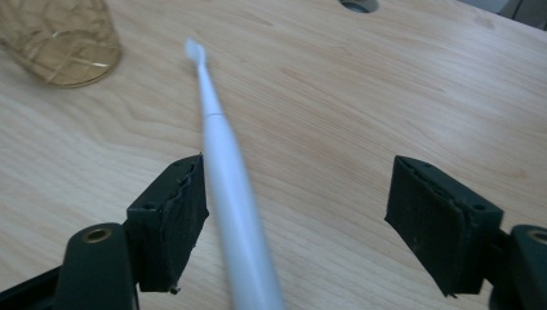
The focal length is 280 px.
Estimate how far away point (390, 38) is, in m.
0.296
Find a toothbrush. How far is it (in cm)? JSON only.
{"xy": [257, 295], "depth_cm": 14.0}
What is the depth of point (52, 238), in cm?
15.6
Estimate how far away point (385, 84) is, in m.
0.256
